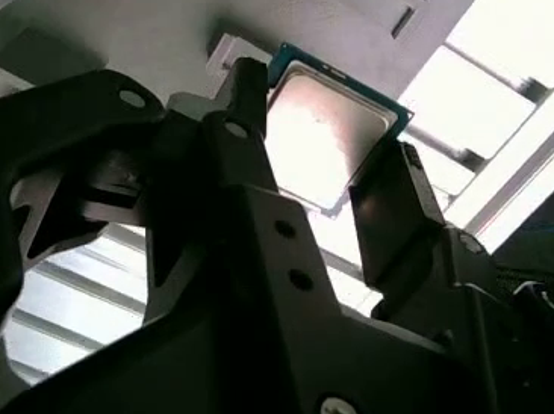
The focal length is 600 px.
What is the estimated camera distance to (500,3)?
0.741 feet

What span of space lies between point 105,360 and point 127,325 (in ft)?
0.887

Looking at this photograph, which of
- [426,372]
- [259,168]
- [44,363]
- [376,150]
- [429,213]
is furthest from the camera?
[44,363]

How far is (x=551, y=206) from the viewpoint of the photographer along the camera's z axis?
130.0 cm

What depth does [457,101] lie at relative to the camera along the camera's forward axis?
0.249 m

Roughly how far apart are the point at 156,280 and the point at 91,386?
0.043m

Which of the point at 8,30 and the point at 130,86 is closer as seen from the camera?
the point at 130,86

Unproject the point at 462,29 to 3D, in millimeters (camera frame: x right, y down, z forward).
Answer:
(73, -70, 232)

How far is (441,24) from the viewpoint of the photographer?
0.223 meters

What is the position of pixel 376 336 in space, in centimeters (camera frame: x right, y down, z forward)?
(1.4, 1.8, 8.4)

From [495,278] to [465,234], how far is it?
0.51 inches

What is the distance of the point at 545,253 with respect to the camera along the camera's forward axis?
1.348 m

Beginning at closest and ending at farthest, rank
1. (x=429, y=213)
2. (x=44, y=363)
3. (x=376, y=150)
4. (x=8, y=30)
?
1. (x=429, y=213)
2. (x=376, y=150)
3. (x=8, y=30)
4. (x=44, y=363)

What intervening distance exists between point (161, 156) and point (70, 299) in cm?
23.5

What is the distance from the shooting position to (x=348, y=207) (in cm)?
28.1

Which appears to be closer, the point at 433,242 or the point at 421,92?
the point at 433,242

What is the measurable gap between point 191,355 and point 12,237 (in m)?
0.026

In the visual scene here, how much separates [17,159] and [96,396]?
0.039 meters

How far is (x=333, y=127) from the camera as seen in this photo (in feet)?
0.487

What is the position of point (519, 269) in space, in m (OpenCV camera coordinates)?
(0.556, 0.143, 1.377)

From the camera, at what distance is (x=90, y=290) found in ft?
1.035

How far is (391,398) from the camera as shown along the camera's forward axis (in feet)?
0.246

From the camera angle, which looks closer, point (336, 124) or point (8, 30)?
point (336, 124)
